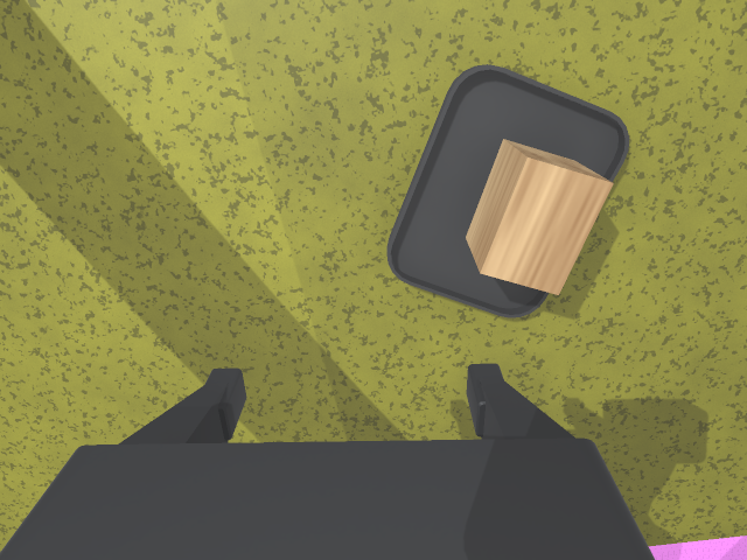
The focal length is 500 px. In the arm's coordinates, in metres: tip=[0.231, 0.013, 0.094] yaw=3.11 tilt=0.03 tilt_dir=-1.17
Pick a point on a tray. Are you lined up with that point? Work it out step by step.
Tray: pixel (467, 168)
Going straight down, the gripper lands at: (373, 211)
Offset right in the image ≈ 0.053 m
Offset up in the image ≈ 0.024 m
Image right, in the arm's axes = (cos(yaw), sin(yaw)) = (cos(3.11), sin(3.11)) = (-1.000, 0.032)
Image up, in the arm's axes = (-sin(yaw), cos(yaw)) = (-0.032, -1.000)
Move = offset right × image right + offset up × image up = 0.053 × (-1.000, 0.032) + 0.024 × (-0.032, -1.000) = (-0.054, -0.022) m
New position = tip + move = (0.231, 0.013) + (-0.054, -0.022) = (0.177, -0.009) m
Length of the move = √((-0.054)² + (-0.022)²) = 0.058 m
Lined up (within 0.02 m)? 0.058 ≥ 0.02, so no
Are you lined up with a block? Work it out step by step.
Block: pixel (535, 216)
Going straight down, the gripper lands at: (373, 211)
Offset right in the image ≈ 0.078 m
Offset up in the image ≈ 0.011 m
Image right, in the arm's axes = (cos(yaw), sin(yaw)) = (cos(3.11), sin(3.11)) = (-1.000, 0.032)
Image up, in the arm's axes = (-sin(yaw), cos(yaw)) = (-0.032, -1.000)
Move = offset right × image right + offset up × image up = 0.078 × (-1.000, 0.032) + 0.011 × (-0.032, -1.000) = (-0.078, -0.009) m
New position = tip + move = (0.231, 0.013) + (-0.078, -0.009) = (0.153, 0.004) m
Length of the move = √((-0.078)² + (-0.009)²) = 0.079 m
Lined up (within 0.02 m)? 0.079 ≥ 0.02, so no
